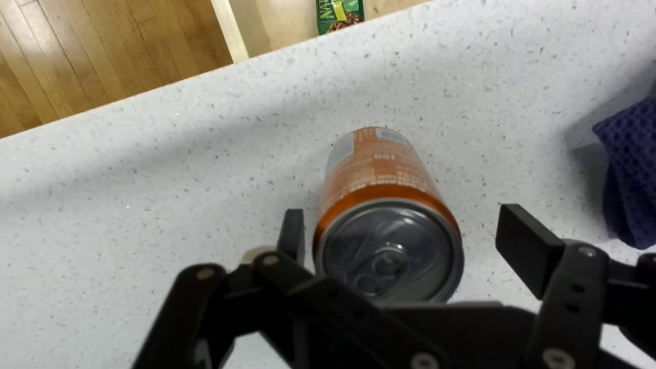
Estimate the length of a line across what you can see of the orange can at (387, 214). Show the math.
Physical size ~ 4.9 cm
Edge pixels: (320, 214), (451, 214)
Size in the image = 451 - 320 = 131 px
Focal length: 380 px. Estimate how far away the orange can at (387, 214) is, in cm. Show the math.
Depth = focal length * physical size / size in the image = 380 * 4.9 / 131 = 14.2 cm
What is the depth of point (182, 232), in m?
0.249
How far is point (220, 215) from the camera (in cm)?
24.3
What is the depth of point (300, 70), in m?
0.206
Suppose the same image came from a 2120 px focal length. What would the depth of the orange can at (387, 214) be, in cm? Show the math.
Depth = focal length * physical size / size in the image = 2120 * 4.9 / 131 = 79.3 cm
